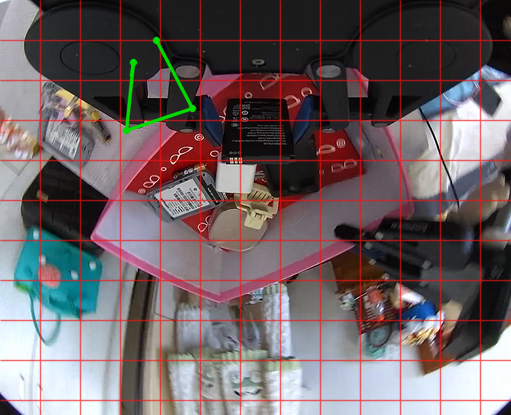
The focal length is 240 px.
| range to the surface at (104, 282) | 78.0 cm |
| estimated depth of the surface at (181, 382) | 72.5 cm |
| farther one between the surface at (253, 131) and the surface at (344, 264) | the surface at (344, 264) |
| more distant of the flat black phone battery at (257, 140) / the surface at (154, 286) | the surface at (154, 286) |
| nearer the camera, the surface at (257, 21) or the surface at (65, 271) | the surface at (257, 21) |
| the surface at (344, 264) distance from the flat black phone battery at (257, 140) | 112.7 cm |
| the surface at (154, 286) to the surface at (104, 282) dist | 36.1 cm |
